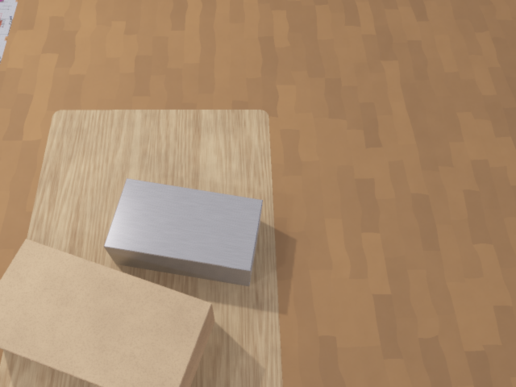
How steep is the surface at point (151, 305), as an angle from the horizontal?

0 deg.

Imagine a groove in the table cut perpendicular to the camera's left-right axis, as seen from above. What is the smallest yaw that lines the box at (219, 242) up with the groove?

85 deg.

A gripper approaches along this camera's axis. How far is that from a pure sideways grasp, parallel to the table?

62 deg.

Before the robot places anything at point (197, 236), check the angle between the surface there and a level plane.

0 deg.

